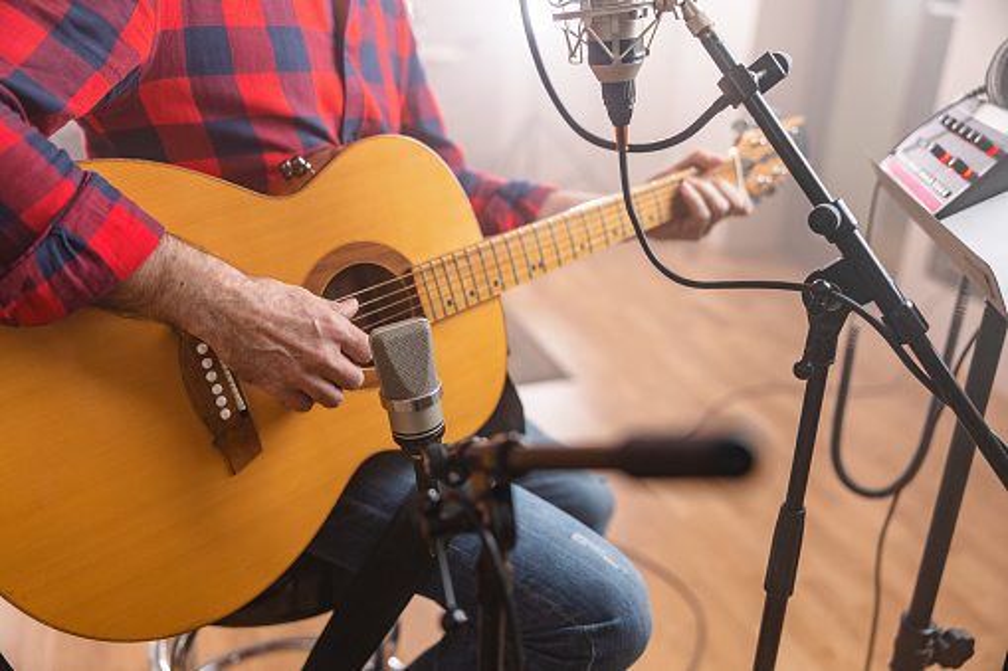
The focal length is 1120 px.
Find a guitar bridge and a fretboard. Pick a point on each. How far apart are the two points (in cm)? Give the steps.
Guitar bridge: pixel (218, 402), depth: about 120.1 cm
Fretboard: pixel (543, 248), depth: about 143.4 cm
Gap in the image plane: about 40.1 cm
Depth gap = 143.4 - 120.1 = 23.3 cm
Distance = sqrt(gap in the image plane^2 + depth gap^2) = sqrt(40.1^2 + 23.3^2) = 46.4 cm
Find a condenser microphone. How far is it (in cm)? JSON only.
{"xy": [408, 383], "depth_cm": 94.3}
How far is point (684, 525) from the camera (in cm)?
213.0
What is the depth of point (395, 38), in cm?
151.2
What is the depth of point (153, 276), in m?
1.148
